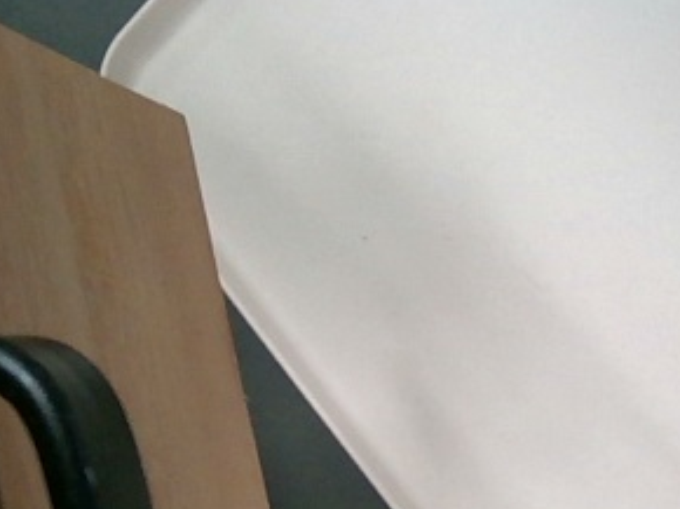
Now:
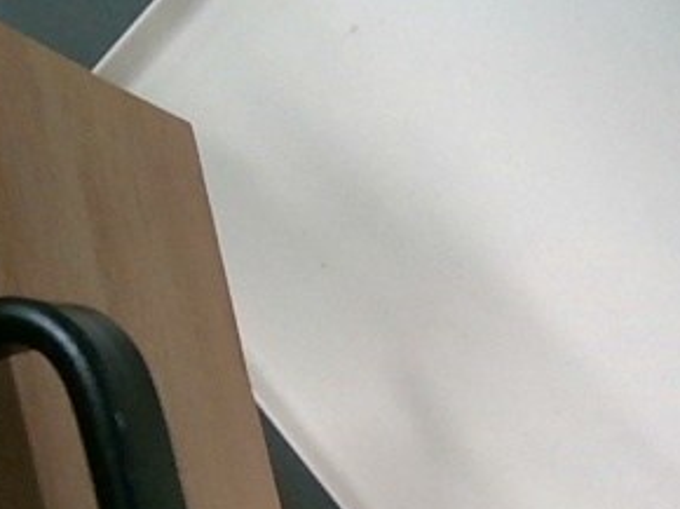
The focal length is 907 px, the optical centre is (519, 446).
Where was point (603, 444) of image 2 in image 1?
[659, 432]
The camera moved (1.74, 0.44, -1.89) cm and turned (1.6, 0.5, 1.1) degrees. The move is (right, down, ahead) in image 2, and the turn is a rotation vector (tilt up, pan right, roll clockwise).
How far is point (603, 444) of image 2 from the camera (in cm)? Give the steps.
Match in image 1: (659, 432)
Lens distortion: small
Corrected for the turn = (659, 432) rotated by (-1.6, -0.5, -1.1) degrees = (651, 455)
Shift in x = 651 - 603 = 48 px
Pixels from centre = 651 - 519 = 132 px
Depth = (focal length * move right - pixels from centre * move ahead) / shift = (907 * 1.74 - 132 * (-1.89)) / 48 = (1578.18 - (-249.48)) / 48 = 1827.66 / 48 = 38.1 cm
